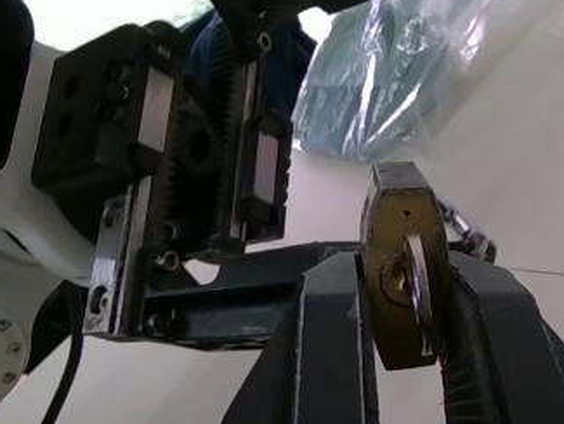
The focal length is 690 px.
Which is closest to the camera between point (557, 19) and point (80, 190)?
Closer: point (80, 190)
please estimate depth for point (431, 58)
That's 55.9 centimeters.
How far from the camera would you say point (365, 412) is?
That's 6.3 centimeters.
Give me the direct distance from point (365, 412) to point (80, 190).
It's about 11.1 centimeters.
Which one is closer to the lens, point (327, 397) or point (122, 40), in this image?
Looks like point (327, 397).
How far would I have to move to get from point (557, 19) to point (431, 58) in a straight line?
10.2 centimeters
At what distance from the camera does point (28, 195) appear?
16.1 centimeters.
